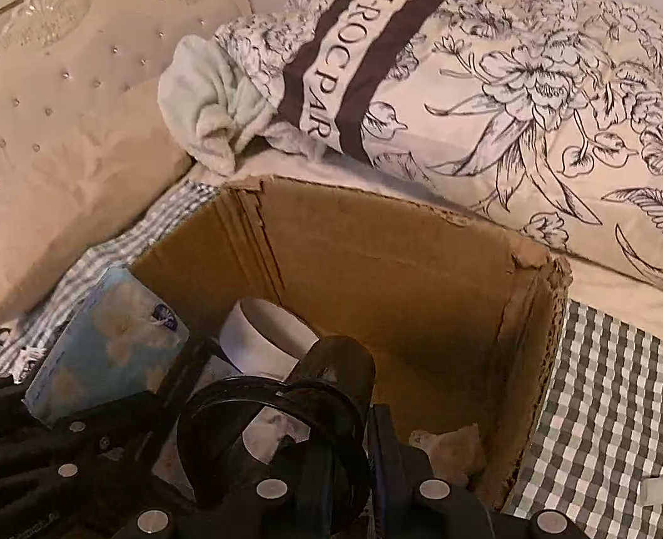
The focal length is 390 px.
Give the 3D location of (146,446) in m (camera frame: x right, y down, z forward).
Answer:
(-0.127, 0.115, 0.219)

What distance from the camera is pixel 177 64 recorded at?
1.994 feet

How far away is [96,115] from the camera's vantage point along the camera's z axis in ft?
2.00

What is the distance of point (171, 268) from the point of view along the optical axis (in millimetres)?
240

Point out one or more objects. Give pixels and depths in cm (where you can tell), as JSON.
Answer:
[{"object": "white roll", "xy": [266, 333]}, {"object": "open cardboard box", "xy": [388, 251], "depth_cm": 23.5}]

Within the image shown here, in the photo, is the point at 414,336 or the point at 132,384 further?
the point at 414,336

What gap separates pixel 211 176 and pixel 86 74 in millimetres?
848

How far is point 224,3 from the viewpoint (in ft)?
4.08

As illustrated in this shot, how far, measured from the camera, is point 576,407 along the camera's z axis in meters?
0.25

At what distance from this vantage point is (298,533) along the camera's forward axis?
62 millimetres

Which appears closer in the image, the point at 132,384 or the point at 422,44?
the point at 132,384

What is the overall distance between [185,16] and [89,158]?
0.99 m

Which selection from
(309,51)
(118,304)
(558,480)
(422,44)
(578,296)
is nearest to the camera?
(118,304)

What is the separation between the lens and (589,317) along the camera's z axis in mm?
303

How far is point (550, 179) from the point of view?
325 mm

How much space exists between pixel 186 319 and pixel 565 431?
0.966 feet

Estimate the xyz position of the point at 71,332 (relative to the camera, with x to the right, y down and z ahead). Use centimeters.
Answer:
(-10.3, 2.2, 12.6)

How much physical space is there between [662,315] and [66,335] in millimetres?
472
